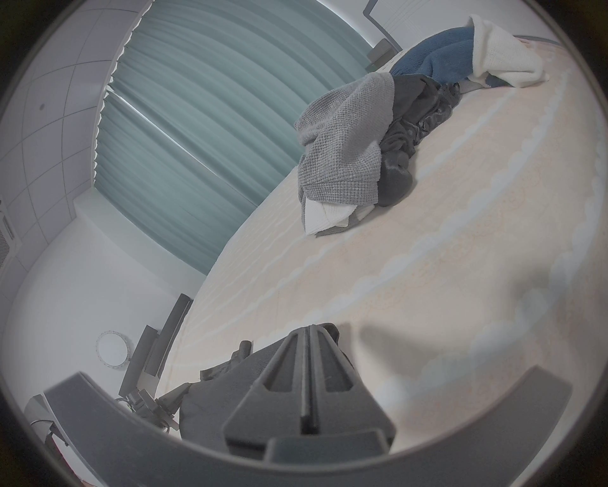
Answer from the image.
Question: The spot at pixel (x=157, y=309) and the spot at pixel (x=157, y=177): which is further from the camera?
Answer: My answer is the spot at pixel (x=157, y=309).

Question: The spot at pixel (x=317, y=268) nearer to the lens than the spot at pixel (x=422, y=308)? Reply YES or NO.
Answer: NO

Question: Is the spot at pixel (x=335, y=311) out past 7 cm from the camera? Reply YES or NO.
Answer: YES

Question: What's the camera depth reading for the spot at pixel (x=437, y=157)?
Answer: Close to 13.6 cm.

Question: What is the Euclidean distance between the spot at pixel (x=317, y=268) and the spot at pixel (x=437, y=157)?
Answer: It comes to 18.8 cm.

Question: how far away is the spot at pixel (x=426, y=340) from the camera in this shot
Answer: I'd estimate 7.0 cm.

